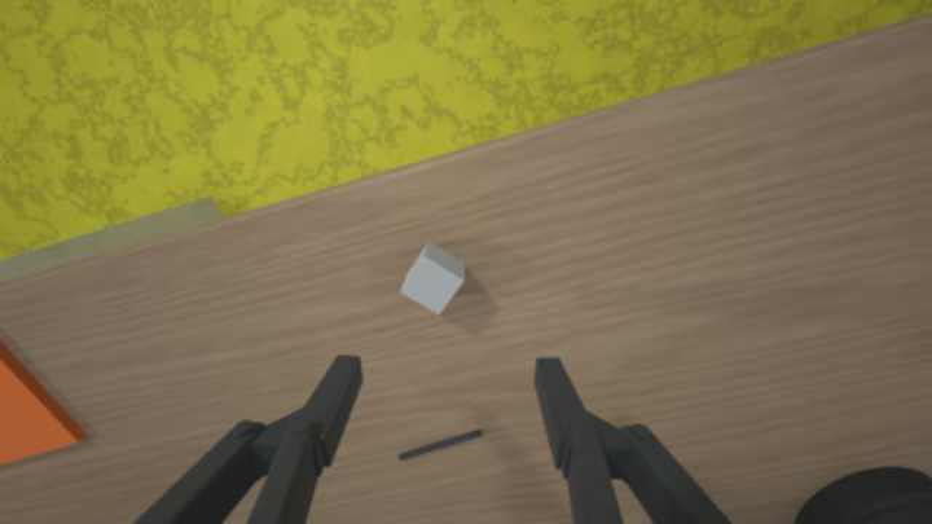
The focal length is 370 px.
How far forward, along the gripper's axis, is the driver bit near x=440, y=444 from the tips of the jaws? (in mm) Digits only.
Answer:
56
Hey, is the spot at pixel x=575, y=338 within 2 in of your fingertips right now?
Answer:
Nope.
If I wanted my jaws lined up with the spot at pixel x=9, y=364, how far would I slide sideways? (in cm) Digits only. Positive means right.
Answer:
-24.7
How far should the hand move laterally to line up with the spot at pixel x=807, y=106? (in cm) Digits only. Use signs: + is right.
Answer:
15.1
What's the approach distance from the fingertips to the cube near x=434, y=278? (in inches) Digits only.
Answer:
1.5
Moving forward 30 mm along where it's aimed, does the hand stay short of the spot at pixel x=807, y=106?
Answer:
Yep.
